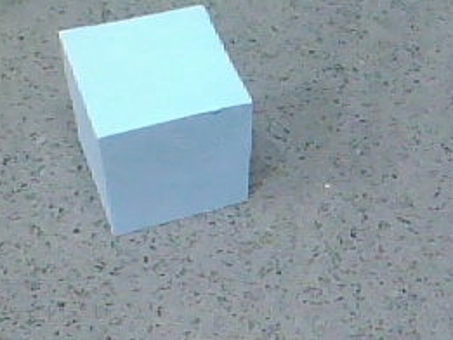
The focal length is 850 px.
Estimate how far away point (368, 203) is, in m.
0.373
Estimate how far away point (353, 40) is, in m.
0.437
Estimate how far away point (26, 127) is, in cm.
38.4
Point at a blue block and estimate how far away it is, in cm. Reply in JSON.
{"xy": [162, 101], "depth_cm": 31.7}
